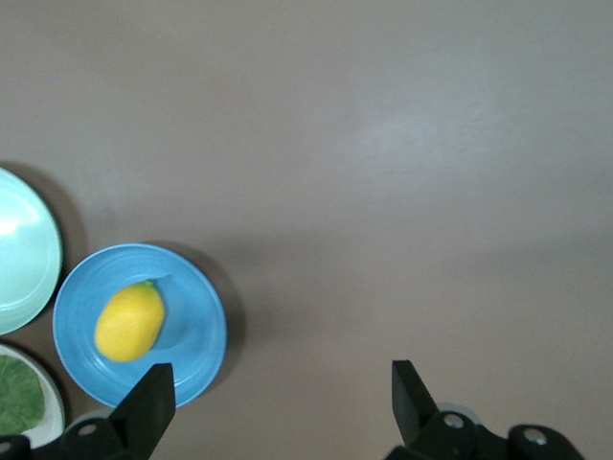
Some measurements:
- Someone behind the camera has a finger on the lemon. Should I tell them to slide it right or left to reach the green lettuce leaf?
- Left.
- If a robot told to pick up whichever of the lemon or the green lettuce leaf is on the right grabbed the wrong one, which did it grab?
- The green lettuce leaf.
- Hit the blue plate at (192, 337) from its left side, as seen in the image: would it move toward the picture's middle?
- Yes.
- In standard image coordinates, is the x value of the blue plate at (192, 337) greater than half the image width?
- No.
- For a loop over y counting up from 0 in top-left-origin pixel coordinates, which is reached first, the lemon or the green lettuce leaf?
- The lemon.
